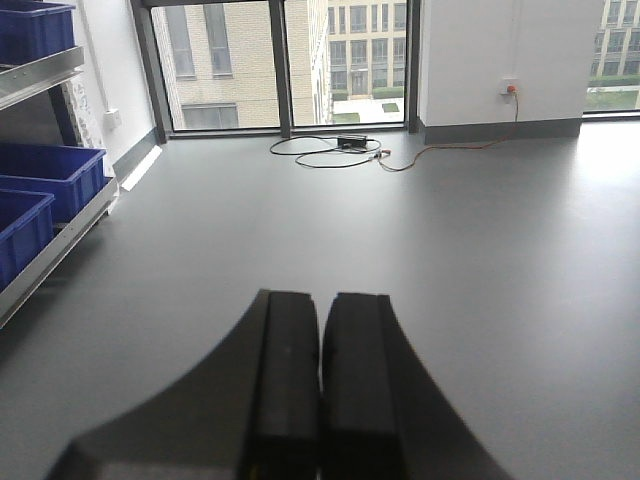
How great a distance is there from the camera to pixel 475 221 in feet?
6.552

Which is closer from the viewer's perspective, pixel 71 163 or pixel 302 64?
pixel 71 163

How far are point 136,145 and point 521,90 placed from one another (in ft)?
7.162

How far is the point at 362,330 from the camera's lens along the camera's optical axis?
110 millimetres

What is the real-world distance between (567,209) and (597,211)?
11.0 centimetres

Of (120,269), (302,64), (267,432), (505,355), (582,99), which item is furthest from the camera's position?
(302,64)

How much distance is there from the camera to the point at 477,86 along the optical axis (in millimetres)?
2709

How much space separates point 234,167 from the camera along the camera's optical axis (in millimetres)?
2743

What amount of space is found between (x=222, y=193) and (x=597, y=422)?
179.8cm

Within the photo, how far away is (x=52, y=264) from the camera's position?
5.412 ft

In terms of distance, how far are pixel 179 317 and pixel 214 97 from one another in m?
1.971

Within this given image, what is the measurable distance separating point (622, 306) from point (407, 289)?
2.055 feet

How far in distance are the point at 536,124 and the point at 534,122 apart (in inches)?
0.64

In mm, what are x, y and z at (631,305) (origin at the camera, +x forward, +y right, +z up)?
(1468, 973, -263)

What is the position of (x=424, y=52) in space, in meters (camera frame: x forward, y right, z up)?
(2.757, 0.668, 0.923)

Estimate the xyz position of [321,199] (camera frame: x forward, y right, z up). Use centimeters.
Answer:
(229.3, 7.7, 8.4)

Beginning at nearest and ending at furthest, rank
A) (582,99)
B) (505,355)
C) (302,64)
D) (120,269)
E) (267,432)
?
(267,432) < (505,355) < (120,269) < (582,99) < (302,64)

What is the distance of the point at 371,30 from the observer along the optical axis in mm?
2926

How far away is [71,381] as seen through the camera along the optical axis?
1358 millimetres

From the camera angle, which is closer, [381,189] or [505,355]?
[505,355]

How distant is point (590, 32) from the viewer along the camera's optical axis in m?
2.555

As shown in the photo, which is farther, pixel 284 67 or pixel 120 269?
pixel 284 67

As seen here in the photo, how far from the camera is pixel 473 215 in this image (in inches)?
80.38
